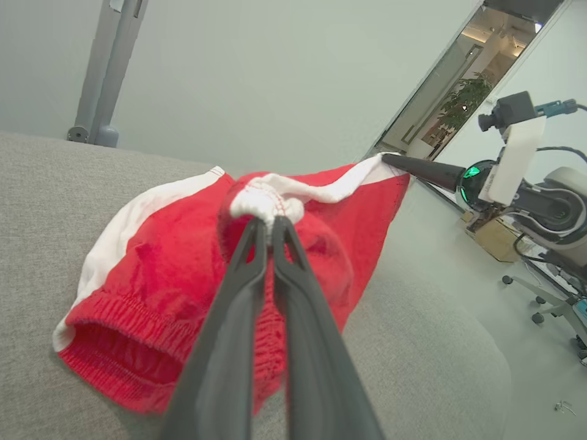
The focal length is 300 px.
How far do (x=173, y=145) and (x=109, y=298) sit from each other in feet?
2.108

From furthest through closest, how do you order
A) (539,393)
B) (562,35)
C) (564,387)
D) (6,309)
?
1. (562,35)
2. (564,387)
3. (539,393)
4. (6,309)

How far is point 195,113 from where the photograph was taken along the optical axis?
0.698 meters

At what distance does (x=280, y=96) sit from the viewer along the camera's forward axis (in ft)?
2.680

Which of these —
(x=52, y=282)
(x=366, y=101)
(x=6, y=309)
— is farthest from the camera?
(x=366, y=101)

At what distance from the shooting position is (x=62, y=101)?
1.647ft

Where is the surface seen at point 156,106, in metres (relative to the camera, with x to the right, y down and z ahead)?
(-0.305, -0.254, 0.631)

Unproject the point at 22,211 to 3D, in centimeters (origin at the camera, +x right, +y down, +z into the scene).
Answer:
(-19.6, -0.6, 19.2)

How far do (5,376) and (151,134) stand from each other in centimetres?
64.2

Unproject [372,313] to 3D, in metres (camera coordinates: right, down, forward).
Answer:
(0.089, 0.107, 0.359)

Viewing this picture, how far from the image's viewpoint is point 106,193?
25.8cm

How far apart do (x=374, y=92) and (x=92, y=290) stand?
1064 mm

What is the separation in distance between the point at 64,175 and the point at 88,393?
0.196m

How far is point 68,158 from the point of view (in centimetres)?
27.4

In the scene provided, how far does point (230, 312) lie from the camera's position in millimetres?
66

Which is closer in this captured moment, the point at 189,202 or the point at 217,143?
the point at 189,202

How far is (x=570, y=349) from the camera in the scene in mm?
2603

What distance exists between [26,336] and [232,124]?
718 mm

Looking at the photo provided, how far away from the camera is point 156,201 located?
10.26 inches

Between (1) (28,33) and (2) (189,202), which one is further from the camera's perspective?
(1) (28,33)

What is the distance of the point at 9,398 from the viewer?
0.398 ft

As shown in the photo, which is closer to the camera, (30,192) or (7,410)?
(7,410)

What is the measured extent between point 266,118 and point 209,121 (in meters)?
0.176
